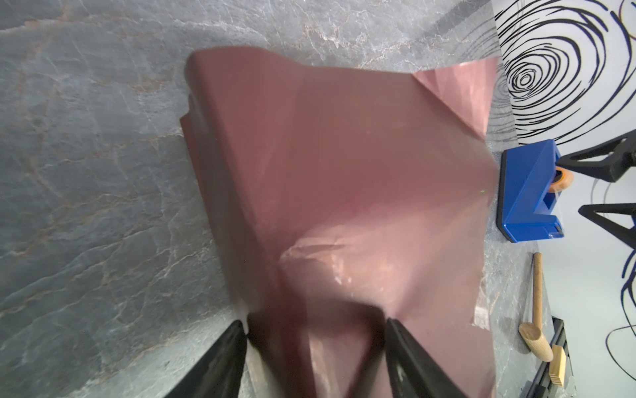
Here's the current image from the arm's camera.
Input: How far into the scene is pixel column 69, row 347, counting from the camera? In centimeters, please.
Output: Roughly 9.6 cm.
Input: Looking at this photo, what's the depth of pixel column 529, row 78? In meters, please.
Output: Roughly 0.502 m.
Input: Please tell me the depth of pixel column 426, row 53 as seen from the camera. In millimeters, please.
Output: Roughly 299 mm.
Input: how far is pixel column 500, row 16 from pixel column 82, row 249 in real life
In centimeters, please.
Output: Roughly 81.9 cm.
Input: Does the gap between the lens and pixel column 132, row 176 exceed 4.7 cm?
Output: Yes.
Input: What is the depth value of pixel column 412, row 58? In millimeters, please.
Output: Roughly 279 mm.
